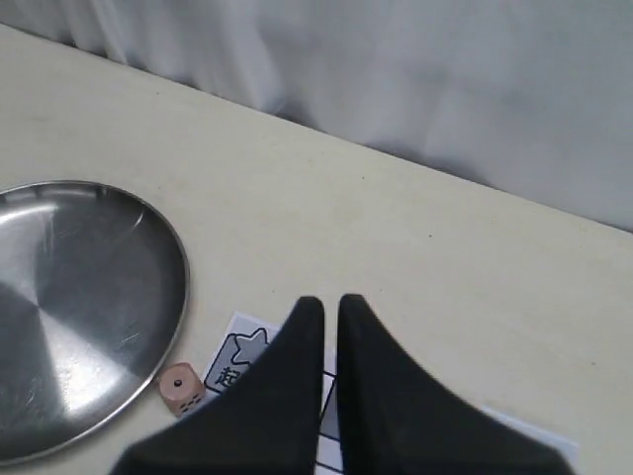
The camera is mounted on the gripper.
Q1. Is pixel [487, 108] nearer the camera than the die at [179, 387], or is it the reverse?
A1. the die at [179, 387]

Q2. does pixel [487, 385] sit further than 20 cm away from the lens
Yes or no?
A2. yes

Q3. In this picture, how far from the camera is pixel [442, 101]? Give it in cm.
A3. 48.0 cm

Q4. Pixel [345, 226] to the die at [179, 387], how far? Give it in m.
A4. 0.221 m

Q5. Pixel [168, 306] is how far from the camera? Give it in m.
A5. 0.434 m

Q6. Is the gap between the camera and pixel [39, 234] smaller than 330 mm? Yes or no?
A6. no

